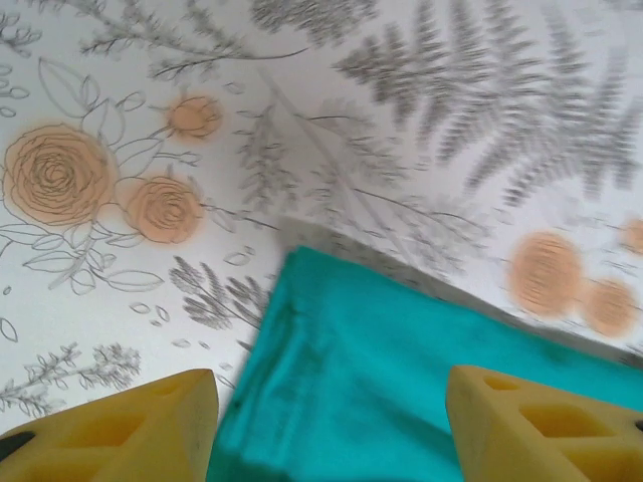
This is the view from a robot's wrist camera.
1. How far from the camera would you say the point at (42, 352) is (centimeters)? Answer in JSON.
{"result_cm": 14.8}
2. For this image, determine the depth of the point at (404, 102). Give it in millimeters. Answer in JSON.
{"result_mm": 174}
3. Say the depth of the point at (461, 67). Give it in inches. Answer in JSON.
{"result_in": 7.1}
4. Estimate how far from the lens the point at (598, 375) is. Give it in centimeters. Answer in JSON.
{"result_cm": 18.3}
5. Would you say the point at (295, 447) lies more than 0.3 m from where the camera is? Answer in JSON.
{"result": false}
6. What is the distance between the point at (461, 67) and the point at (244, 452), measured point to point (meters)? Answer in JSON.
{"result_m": 0.194}
